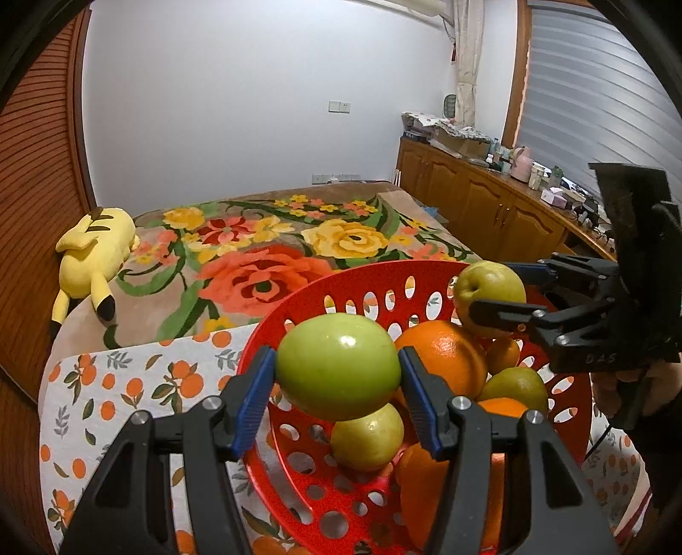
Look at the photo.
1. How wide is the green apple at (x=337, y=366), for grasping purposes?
Around 5.2 cm, I'd say.
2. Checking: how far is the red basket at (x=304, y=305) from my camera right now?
About 17.9 cm from the camera.
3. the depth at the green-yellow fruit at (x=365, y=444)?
14.2 cm or so.
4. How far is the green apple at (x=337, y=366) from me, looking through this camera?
Roughly 9.4 cm from the viewpoint.
